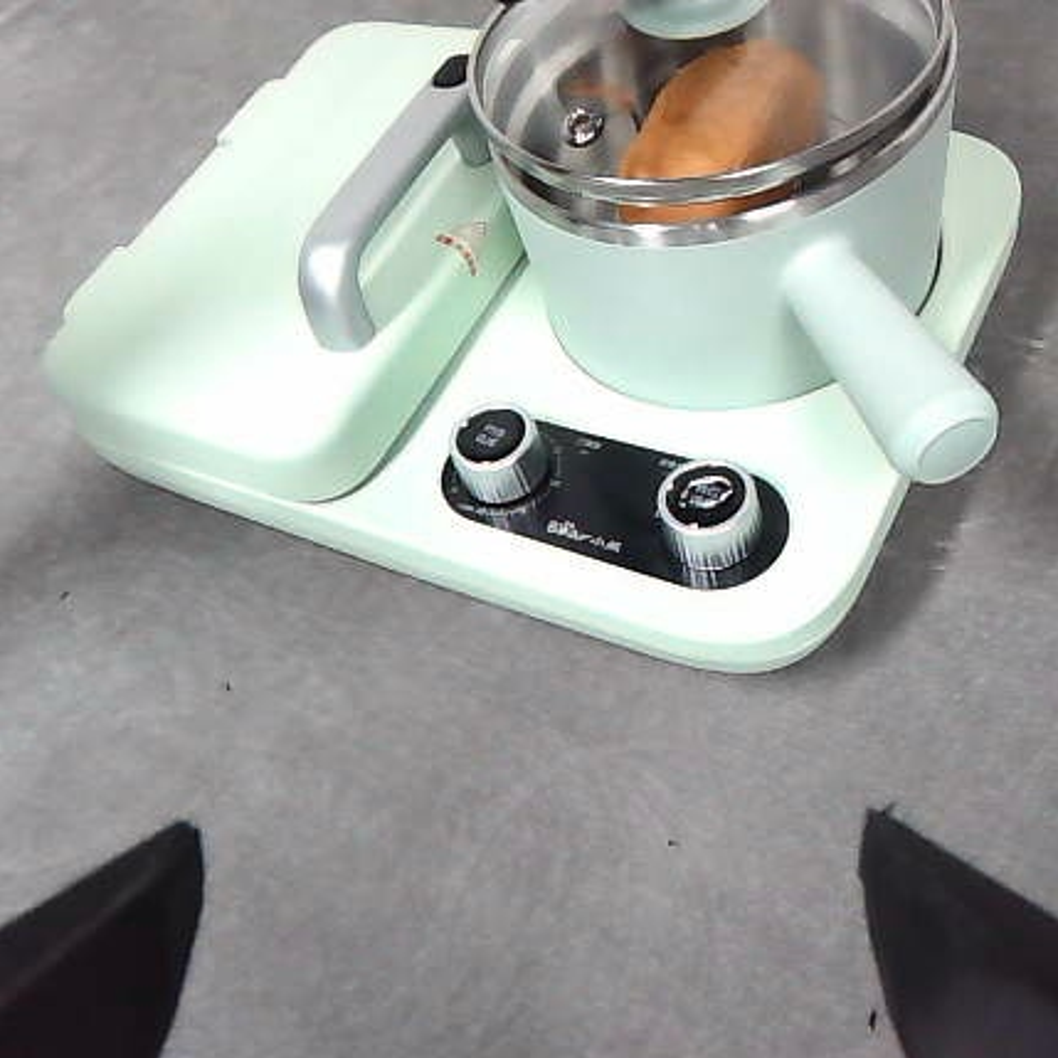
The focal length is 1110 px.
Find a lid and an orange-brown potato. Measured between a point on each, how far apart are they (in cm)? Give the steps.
Lid: pixel (644, 104), depth ≈ 38.4 cm
Orange-brown potato: pixel (738, 109), depth ≈ 37.2 cm
Gap in the image plane ≈ 3.1 cm
Depth gap = 38.4 - 37.2 = 1.2 cm
Total distance = √(gap in the image plane² + depth gap²) = √(3.1² + 1.2²) = 3.3 cm
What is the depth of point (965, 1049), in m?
0.098
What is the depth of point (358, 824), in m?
0.420
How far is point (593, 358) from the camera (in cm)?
42.3
